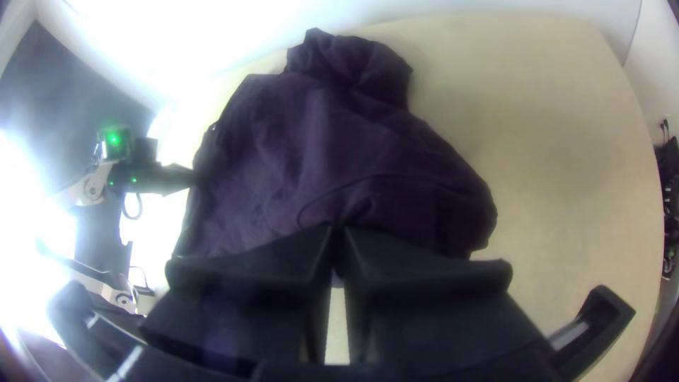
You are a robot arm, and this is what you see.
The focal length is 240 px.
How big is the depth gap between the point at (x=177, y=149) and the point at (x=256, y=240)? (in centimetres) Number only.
31.7

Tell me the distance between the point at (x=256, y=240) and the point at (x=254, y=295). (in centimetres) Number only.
28.0

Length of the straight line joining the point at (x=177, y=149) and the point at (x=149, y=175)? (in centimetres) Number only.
31.3

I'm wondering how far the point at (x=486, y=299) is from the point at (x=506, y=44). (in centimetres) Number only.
39.0

